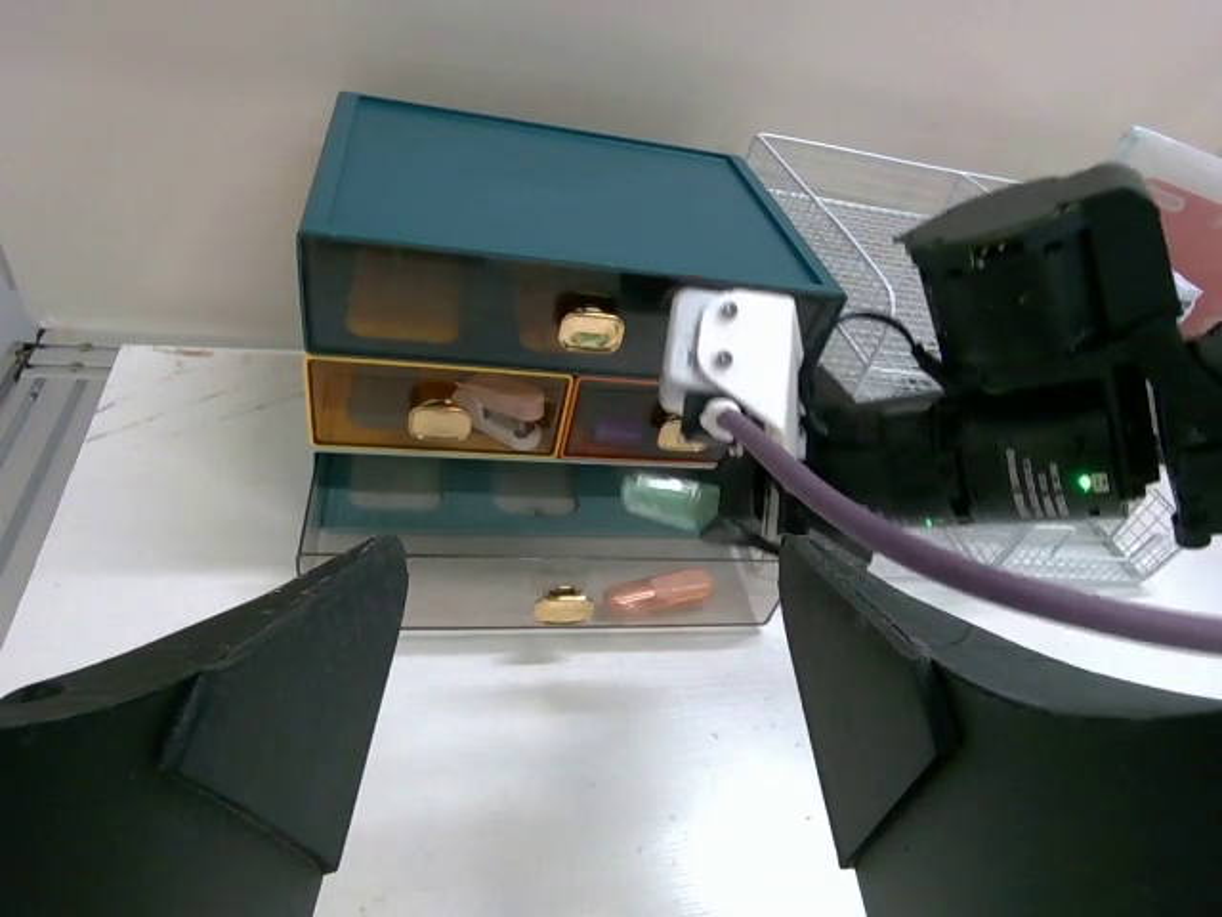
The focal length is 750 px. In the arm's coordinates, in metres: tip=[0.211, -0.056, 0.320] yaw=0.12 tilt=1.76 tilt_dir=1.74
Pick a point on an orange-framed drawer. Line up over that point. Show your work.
Orange-framed drawer: at (611, 417)
Going straight down, the gripper lands: below the image
Error right in the image ≈ 0.041 m
Error up in the image ≈ 0.304 m
Image right, in the arm's axes = (cos(yaw), sin(yaw)) = (cos(0.12), sin(0.12)) = (0.993, 0.120)
Image up, in the arm's axes = (-sin(yaw), cos(yaw)) = (-0.120, 0.993)
Move = error right * image right + error up * image up = 0.041 * (0.993, 0.120) + 0.304 * (-0.120, 0.993) = (0.004, 0.307) m
Goal = tip + move = (0.211, -0.056) + (0.004, 0.307) = (0.215, 0.251) m
Length of the move = sqrt(0.004^2 + 0.307^2) = 0.307 m
Lined up already (within 0.02 m)? 0.307 >= 0.02, so no
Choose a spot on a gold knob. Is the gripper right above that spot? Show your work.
Gold knob: at (562, 604)
Going straight down, the gripper lands: below the image
Error right in the image ≈ 0.025 m
Error up in the image ≈ 0.202 m
Image right, in the arm's axes = (cos(yaw), sin(yaw)) = (cos(0.12), sin(0.12)) = (0.993, 0.120)
Image up, in the arm's axes = (-sin(yaw), cos(yaw)) = (-0.120, 0.993)
Move = error right * image right + error up * image up = 0.025 * (0.993, 0.120) + 0.202 * (-0.120, 0.993) = (0.001, 0.204) m
Goal = tip + move = (0.211, -0.056) + (0.001, 0.204) = (0.212, 0.148) m
Length of the move = sqrt(0.001^2 + 0.204^2) = 0.204 m
Lined up (within 0.02 m)? 0.204 >= 0.02, so no
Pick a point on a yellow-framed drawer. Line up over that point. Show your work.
Yellow-framed drawer: at (382, 407)
Going straight down, the gripper lands: below the image
Error right in the image ≈ -0.104 m
Error up in the image ≈ 0.275 m
Image right, in the arm's axes = (cos(yaw), sin(yaw)) = (cos(0.12), sin(0.12)) = (0.993, 0.120)
Image up, in the arm's axes = (-sin(yaw), cos(yaw)) = (-0.120, 0.993)
Move = error right * image right + error up * image up = -0.104 * (0.993, 0.120) + 0.275 * (-0.120, 0.993) = (-0.136, 0.261) m
Goal = tip + move = (0.211, -0.056) + (-0.136, 0.261) = (0.075, 0.205) m
Length of the move = sqrt((-0.136)^2 + 0.261^2) = 0.294 m
Lined up already (within 0.02 m)? 0.294 >= 0.02, so no
